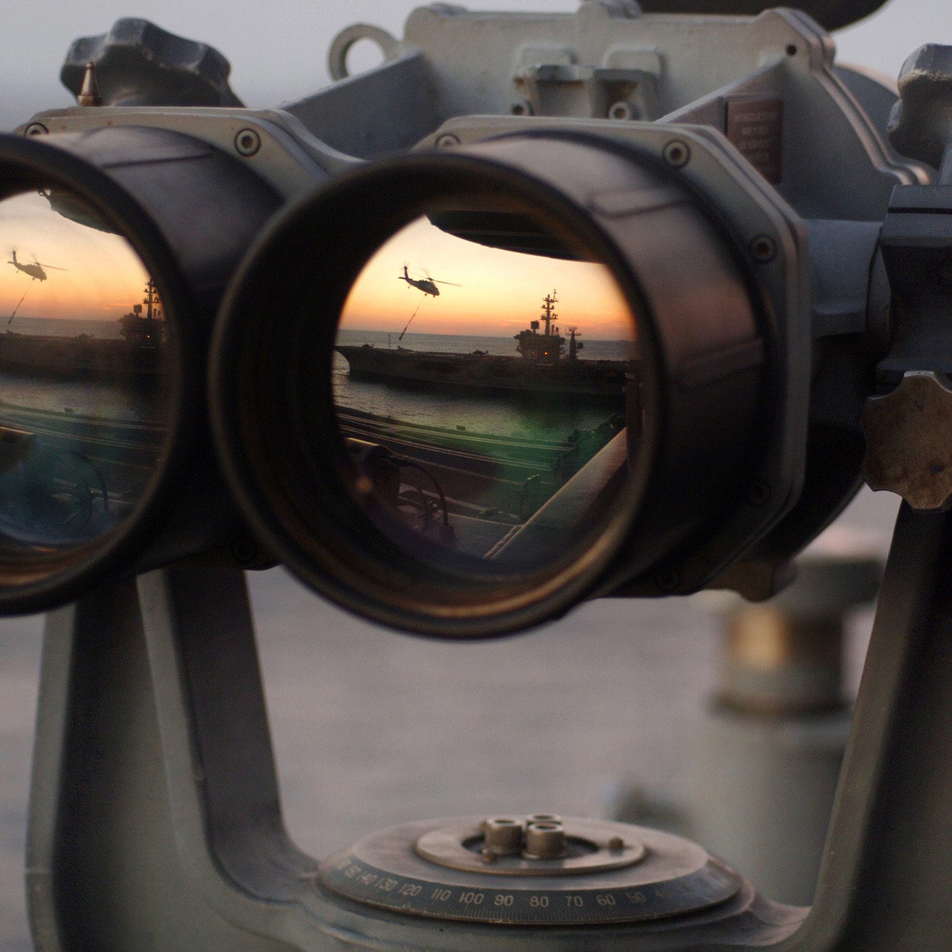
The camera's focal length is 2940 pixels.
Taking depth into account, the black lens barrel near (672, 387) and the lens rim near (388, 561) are 5.3 inches apart.
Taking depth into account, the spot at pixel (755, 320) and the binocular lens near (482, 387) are 4.0 inches apart.
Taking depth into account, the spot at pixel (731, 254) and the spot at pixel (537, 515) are 4.4 inches apart.
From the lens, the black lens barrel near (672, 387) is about 36.2 inches away.
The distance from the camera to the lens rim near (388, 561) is 39.4 inches.
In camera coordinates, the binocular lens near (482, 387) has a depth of 40.5 inches.
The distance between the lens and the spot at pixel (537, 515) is 39.9 inches.
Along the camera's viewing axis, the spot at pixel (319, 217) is 37.5 inches out.
